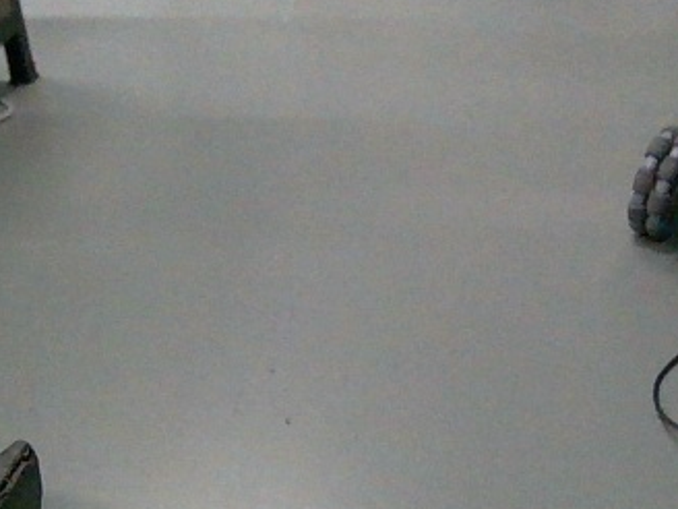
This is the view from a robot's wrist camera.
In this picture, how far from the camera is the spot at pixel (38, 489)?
about 9.8 cm
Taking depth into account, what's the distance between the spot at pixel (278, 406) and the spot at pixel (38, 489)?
about 78.0 cm
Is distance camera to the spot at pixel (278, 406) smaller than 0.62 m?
no
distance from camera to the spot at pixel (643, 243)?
about 115.7 cm
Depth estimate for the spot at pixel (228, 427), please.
about 84.2 cm
